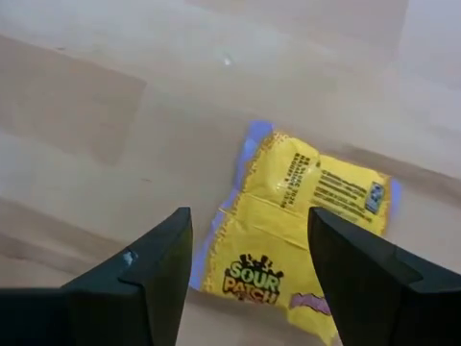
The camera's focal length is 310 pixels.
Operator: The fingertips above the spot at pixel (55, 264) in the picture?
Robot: yes
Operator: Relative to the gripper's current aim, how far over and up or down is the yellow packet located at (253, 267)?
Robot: 0.0 cm left, 2.7 cm down
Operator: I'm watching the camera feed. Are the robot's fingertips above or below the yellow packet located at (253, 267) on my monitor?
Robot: above
